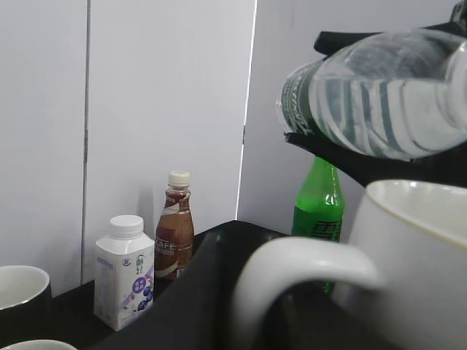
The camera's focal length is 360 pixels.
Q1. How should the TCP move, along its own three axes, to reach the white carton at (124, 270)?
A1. left 12.9 centimetres, then down 18.7 centimetres, then forward 24.1 centimetres

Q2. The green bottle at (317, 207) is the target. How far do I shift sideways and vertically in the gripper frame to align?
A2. right 10.0 centimetres, then down 13.5 centimetres

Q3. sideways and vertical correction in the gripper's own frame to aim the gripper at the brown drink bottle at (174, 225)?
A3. left 9.2 centimetres, then down 20.1 centimetres

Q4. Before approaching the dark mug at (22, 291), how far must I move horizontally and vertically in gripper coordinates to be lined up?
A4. left 21.4 centimetres, then down 17.3 centimetres

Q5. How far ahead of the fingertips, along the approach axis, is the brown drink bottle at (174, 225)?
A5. 36.2 centimetres

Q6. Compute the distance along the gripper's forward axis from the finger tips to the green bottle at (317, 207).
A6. 29.7 centimetres

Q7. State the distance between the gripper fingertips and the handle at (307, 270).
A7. 4.5 centimetres

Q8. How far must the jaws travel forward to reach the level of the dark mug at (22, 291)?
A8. 19.0 centimetres

